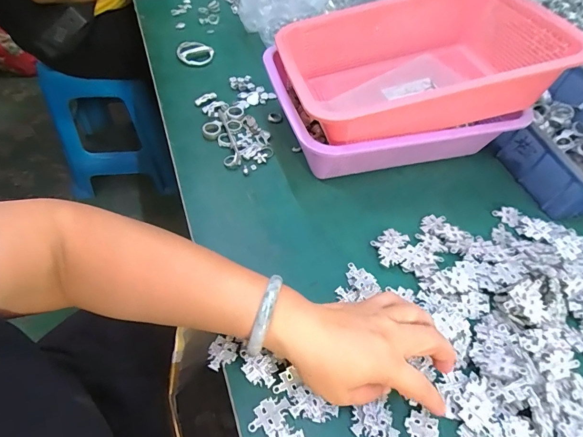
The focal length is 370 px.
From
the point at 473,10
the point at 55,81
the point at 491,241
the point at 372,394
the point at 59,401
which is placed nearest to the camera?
the point at 59,401

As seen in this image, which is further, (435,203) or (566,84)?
(566,84)

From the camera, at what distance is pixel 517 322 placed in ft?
1.238

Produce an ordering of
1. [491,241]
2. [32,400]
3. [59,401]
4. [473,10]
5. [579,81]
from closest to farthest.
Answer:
[32,400], [59,401], [491,241], [473,10], [579,81]

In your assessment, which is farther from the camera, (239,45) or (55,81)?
(55,81)

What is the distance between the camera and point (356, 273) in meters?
0.392

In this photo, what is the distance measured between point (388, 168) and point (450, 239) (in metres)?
0.122

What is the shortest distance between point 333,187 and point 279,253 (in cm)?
12.1

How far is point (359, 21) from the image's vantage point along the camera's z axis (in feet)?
1.627

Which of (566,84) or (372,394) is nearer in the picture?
(372,394)

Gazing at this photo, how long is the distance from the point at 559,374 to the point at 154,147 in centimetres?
114.3

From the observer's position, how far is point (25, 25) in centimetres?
73.5

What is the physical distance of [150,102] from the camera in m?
1.039

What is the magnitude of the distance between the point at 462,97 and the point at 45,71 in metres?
0.984

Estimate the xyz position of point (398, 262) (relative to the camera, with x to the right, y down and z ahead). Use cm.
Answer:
(11.5, 4.7, 40.8)

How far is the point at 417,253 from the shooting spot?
0.418m

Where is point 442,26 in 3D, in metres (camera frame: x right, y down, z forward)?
(0.213, -0.275, 0.538)

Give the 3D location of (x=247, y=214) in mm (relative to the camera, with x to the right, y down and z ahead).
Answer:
(-52, -5, 431)

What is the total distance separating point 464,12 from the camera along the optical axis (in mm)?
525

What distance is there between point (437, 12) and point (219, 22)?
0.393m

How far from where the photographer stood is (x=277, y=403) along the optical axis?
1.032ft

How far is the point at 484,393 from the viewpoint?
0.332 m

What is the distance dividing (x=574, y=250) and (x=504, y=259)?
7.7 centimetres
